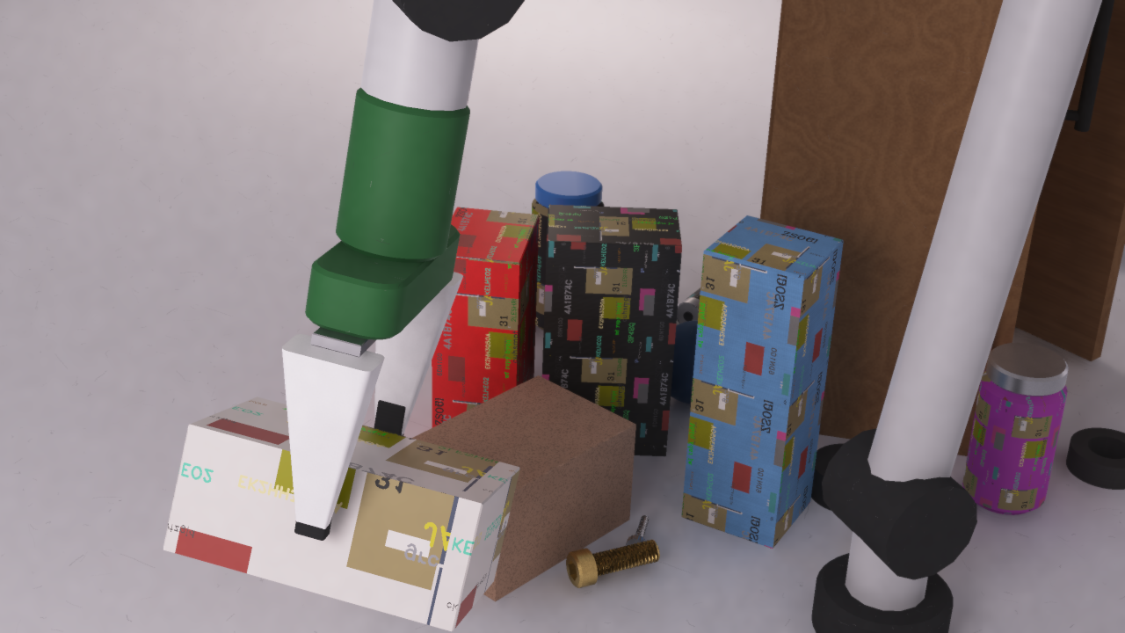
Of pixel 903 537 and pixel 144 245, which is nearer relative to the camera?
pixel 903 537

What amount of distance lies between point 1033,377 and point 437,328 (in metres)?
0.48

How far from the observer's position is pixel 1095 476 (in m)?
1.24

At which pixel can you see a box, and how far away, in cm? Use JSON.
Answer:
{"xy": [614, 311], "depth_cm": 120.3}

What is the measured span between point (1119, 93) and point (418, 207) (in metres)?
0.75

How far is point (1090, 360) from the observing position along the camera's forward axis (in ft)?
4.64

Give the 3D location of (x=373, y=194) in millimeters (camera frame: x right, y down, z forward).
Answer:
(-89, -57, 780)

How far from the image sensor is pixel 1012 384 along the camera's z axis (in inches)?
45.63

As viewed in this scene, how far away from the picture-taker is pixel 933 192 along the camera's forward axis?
1188 millimetres

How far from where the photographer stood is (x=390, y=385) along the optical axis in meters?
0.90

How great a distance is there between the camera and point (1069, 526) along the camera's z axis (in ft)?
3.93

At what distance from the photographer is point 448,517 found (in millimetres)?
805

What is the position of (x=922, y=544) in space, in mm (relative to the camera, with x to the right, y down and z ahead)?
(219, 139, 1010)

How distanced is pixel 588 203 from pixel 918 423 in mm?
456

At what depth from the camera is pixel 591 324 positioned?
120.8 cm

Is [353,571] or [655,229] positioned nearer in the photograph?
[353,571]

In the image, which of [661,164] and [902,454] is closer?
[902,454]

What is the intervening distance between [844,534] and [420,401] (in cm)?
35.4
